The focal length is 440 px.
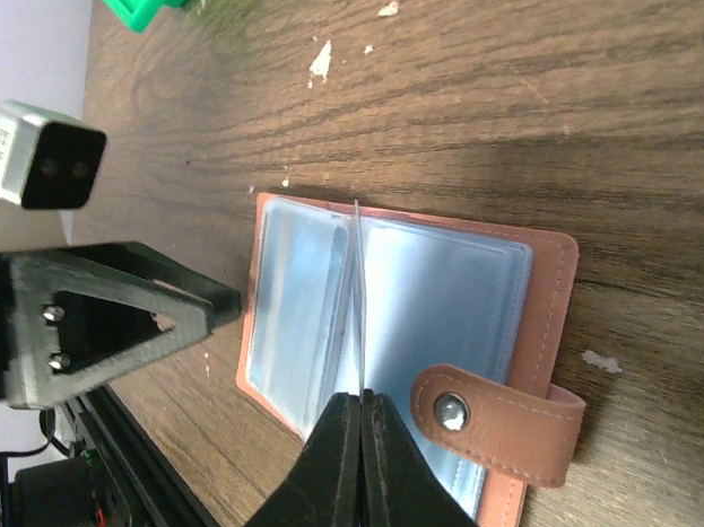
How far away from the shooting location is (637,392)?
0.107 metres

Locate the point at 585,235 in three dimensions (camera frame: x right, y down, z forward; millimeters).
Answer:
(62, -8, 117)

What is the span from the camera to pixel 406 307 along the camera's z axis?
0.149m

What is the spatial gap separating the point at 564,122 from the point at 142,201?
1.143 ft

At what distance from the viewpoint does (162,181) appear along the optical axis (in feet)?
1.130

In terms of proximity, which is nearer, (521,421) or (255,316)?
(521,421)

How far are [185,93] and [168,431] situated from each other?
9.65 inches

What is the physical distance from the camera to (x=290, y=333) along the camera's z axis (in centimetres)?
19.4

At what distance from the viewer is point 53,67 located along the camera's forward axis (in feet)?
1.925

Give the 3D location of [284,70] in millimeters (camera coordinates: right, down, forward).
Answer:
(-35, -100, 226)

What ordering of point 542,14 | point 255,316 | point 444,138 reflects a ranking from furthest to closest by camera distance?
point 255,316 → point 444,138 → point 542,14

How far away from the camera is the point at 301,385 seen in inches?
7.35

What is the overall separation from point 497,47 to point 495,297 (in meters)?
0.079

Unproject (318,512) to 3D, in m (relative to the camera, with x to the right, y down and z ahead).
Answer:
(-0.004, 0.030, 0.053)

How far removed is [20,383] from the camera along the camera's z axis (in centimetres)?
18.1

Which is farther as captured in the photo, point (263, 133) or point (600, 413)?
point (263, 133)

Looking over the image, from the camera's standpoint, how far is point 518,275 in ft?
0.410

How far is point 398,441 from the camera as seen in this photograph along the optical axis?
2.77 inches

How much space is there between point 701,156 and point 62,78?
2.375 feet

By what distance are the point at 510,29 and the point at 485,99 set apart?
2.2 cm

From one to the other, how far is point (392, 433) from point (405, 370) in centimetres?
7.5

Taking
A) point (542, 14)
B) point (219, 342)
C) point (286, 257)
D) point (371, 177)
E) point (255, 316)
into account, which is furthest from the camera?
point (219, 342)

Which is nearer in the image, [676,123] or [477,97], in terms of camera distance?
[676,123]
